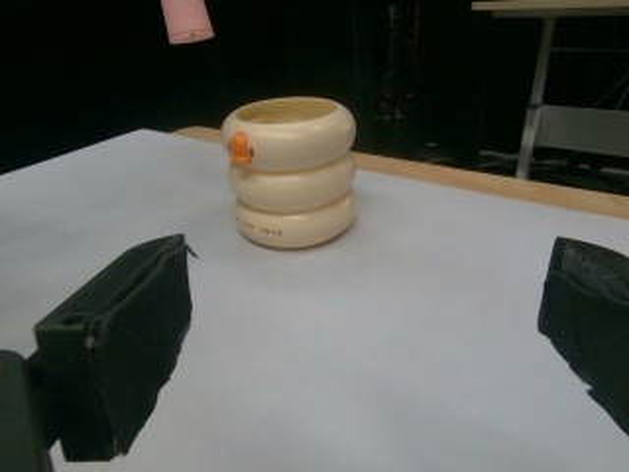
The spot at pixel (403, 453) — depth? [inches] around 7.4 in
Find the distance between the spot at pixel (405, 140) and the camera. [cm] around 205.7 cm
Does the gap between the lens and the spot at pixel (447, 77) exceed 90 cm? yep
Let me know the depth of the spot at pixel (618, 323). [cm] around 7.0 cm
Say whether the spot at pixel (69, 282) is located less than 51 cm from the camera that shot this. yep
